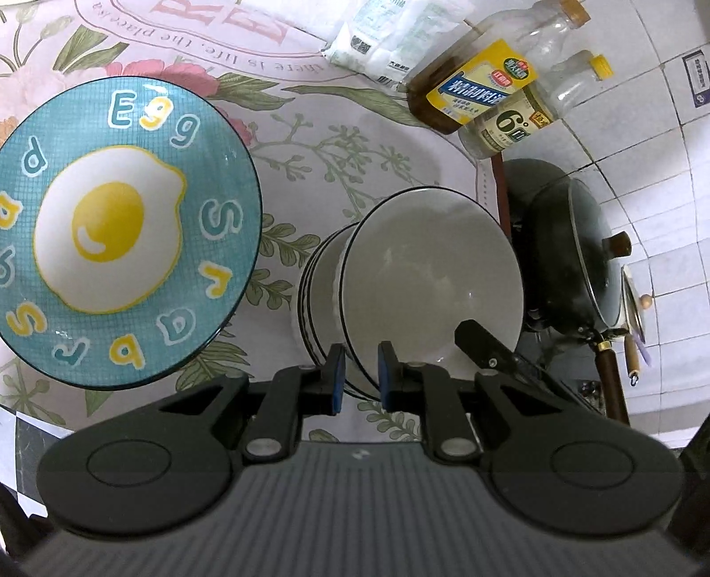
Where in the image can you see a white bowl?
[426,284]

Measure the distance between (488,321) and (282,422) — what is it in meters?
0.15

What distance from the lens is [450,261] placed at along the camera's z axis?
187mm

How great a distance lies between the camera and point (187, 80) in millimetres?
231

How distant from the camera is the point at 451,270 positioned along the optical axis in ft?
0.62

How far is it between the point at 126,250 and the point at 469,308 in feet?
0.70

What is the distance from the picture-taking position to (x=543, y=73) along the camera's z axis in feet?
1.04

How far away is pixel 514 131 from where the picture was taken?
382mm

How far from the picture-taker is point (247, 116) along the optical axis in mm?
260

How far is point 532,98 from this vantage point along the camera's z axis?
1.101 feet

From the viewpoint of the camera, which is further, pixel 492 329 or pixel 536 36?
pixel 536 36

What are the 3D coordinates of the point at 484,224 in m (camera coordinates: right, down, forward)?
(0.071, -0.028, 0.176)

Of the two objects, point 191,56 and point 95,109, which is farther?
point 191,56

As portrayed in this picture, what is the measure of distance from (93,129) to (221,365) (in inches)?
7.56

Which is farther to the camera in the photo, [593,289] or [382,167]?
[593,289]

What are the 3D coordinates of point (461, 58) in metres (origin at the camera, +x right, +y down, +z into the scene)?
(0.121, -0.254, 0.317)

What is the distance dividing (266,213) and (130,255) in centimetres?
11.3

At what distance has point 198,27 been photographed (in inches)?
9.57
